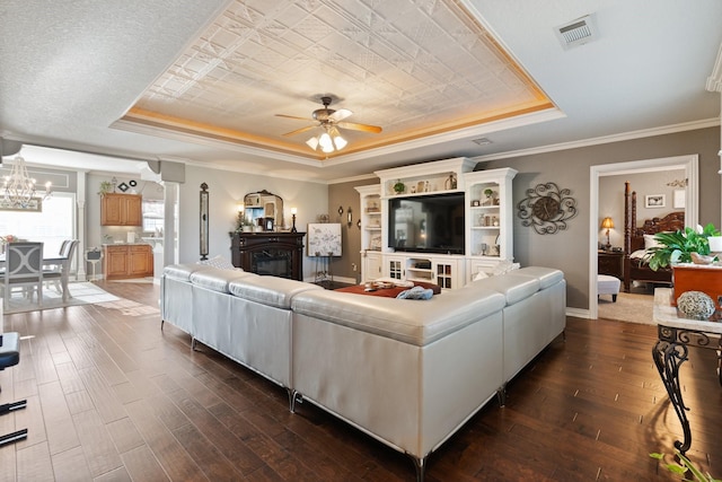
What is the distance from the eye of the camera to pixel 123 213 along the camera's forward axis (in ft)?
29.4

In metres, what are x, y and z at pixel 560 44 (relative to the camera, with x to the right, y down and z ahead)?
(1.40, -1.38, 2.42)

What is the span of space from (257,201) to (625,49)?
6206 millimetres

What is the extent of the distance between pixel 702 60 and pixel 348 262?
6.59 m

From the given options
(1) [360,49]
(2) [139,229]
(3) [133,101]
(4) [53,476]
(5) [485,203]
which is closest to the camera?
(4) [53,476]

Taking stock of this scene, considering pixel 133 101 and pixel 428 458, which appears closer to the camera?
pixel 428 458

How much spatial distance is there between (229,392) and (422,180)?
5.08 metres

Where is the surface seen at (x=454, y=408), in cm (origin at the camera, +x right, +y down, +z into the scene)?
(51, 91, 188)

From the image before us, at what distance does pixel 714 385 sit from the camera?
2.73m

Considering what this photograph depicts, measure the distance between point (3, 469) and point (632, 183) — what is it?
10211mm

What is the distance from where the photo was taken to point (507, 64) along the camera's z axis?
316 centimetres

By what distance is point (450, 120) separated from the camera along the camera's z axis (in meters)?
4.71

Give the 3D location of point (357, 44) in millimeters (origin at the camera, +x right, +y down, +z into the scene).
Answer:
(-32, -1583, 2789)

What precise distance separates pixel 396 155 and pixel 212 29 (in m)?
3.61

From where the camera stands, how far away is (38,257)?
5.35m

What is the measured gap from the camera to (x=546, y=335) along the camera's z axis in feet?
10.8

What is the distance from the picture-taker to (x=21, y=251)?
17.0ft

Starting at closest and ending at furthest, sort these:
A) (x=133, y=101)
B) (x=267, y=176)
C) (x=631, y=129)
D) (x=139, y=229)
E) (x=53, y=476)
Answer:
(x=53, y=476), (x=133, y=101), (x=631, y=129), (x=267, y=176), (x=139, y=229)

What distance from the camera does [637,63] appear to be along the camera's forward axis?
2732mm

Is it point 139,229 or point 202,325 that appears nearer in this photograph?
point 202,325

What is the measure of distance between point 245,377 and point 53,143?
466 centimetres

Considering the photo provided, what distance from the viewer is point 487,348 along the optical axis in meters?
2.18
